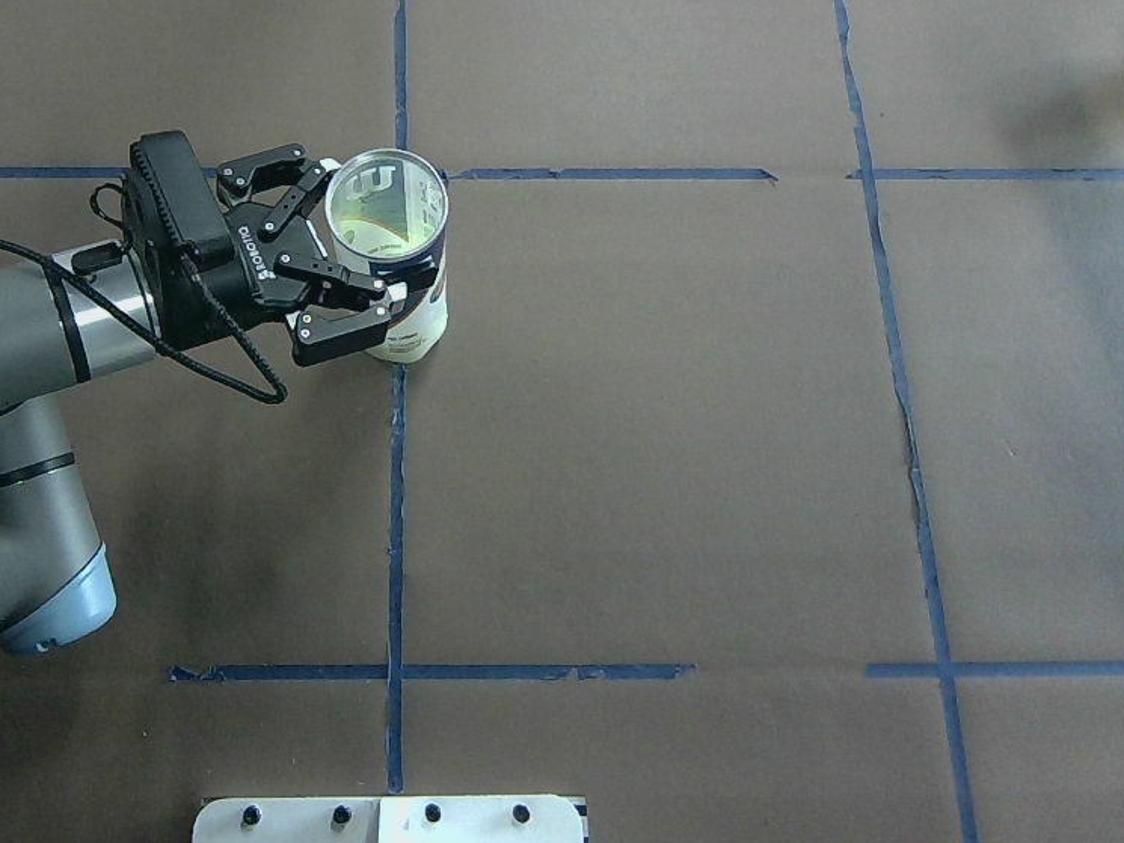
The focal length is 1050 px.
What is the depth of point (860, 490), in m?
0.801
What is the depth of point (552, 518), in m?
0.795
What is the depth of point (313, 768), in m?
0.733
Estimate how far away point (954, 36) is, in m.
0.945
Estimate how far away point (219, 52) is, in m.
0.939
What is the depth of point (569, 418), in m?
0.824
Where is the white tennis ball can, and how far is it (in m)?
(390, 210), 0.740 m
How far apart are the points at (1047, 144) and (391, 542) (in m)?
0.657
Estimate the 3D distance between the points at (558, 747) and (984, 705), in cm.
30.7
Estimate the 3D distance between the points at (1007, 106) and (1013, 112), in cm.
0.7
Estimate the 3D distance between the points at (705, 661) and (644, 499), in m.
0.121
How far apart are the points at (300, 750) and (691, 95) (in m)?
0.620
